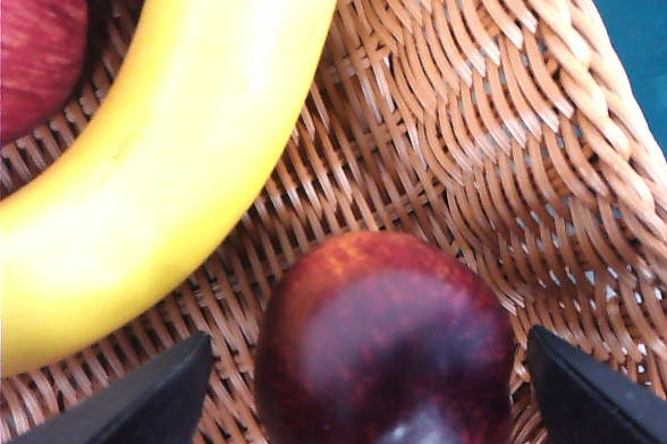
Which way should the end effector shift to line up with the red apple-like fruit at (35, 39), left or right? left
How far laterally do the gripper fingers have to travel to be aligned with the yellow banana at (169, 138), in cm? left by 4.5
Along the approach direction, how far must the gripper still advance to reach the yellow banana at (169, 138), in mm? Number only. 6
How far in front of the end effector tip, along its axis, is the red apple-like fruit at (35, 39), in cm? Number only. 1.3
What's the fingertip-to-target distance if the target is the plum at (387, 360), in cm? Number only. 2.5
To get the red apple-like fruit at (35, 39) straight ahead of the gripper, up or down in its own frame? up
